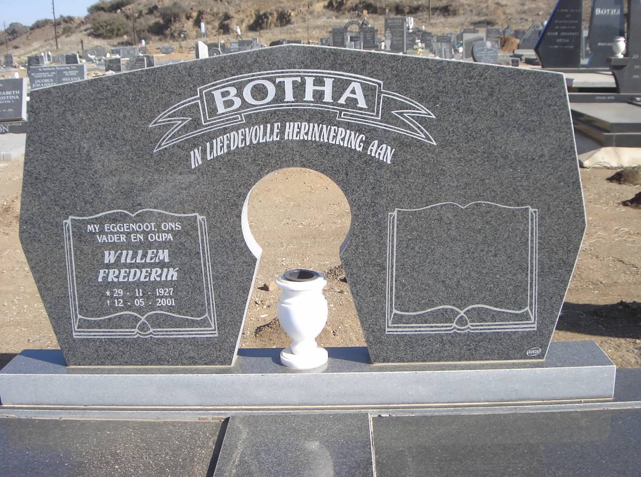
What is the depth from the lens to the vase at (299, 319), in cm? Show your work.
Edges: (301, 269), (305, 370)
Physical span across the view ≈ 28.5 cm
Span in pixels = √((305 − 301)² + (370 − 269)²) = 101 px
Focal length ≈ 720 px
Distance = focal length × physical span / span in pixels = 720 × 28.5 / 101 = 203.2 cm
